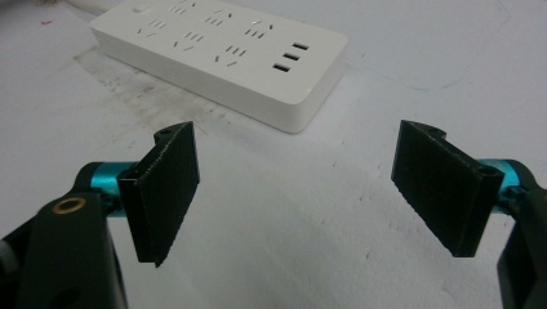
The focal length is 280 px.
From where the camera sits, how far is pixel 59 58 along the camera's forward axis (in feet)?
0.888

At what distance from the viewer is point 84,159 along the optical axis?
0.646ft

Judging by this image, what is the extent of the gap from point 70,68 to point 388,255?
0.305 m

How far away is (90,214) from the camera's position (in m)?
0.065

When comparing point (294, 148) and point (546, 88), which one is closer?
point (294, 148)

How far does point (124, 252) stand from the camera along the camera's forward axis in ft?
0.512

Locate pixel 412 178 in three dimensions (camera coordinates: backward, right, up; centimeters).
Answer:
(-10.2, 5.1, -0.9)

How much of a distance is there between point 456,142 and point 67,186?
26.1 cm

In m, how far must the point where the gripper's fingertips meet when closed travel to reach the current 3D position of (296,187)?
0.064

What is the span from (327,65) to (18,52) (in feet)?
1.012

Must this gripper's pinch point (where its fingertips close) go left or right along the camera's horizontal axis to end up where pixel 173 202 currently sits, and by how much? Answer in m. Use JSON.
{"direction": "left", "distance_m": 0.041}

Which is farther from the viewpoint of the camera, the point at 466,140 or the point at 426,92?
the point at 426,92

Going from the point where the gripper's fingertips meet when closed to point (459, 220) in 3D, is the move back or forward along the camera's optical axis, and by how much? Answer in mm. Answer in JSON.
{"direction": "back", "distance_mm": 32}

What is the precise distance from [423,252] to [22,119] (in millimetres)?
303

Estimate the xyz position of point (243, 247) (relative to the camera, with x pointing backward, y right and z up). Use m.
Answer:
(-0.154, -0.016, -0.052)

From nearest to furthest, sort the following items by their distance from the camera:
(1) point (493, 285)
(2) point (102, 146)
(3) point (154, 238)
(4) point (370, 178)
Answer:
(3) point (154, 238)
(1) point (493, 285)
(4) point (370, 178)
(2) point (102, 146)

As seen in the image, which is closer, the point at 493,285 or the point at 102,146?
the point at 493,285

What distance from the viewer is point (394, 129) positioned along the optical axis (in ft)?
0.647

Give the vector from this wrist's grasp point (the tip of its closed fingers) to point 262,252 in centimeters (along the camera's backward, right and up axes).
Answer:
(-4.0, -1.5, -4.7)

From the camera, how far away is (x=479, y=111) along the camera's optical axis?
0.665 ft

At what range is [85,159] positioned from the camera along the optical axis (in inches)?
7.75

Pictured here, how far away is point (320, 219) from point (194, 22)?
19.4cm

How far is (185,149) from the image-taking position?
4.18 inches

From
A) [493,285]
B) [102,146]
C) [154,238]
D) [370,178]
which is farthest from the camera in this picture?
[102,146]

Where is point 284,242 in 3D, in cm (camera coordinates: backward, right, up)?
(-15.5, 0.6, -4.9)

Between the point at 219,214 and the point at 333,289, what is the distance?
75mm

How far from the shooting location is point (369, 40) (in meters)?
0.260
